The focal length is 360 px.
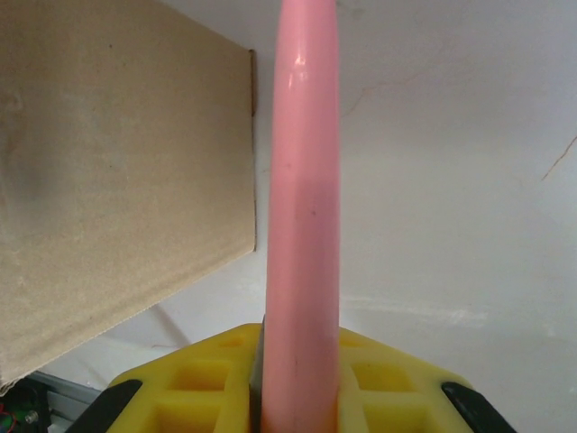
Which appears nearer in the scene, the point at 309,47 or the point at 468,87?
the point at 309,47

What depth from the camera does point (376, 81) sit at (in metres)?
0.199

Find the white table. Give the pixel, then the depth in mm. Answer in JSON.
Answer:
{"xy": [451, 180], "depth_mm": 194}

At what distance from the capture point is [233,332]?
0.281 ft

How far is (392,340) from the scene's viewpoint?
224 millimetres

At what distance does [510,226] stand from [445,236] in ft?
0.106

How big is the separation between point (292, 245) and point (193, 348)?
3.7 centimetres

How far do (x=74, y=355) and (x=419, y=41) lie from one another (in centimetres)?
40.6

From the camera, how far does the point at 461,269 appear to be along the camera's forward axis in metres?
0.201

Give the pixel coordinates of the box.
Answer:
(118,162)

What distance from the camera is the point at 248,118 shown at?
0.228 metres

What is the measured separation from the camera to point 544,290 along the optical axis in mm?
187

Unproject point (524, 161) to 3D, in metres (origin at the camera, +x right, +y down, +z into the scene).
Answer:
(0.121, -0.028, 0.179)

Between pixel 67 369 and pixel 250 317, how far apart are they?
24.0cm

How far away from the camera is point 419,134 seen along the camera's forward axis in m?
0.196

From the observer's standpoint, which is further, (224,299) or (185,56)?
(224,299)

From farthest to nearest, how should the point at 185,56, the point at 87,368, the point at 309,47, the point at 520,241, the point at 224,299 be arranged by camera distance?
the point at 87,368
the point at 224,299
the point at 520,241
the point at 185,56
the point at 309,47

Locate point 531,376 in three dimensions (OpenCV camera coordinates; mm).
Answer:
(137, 90, 197)

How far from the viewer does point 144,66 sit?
143 millimetres
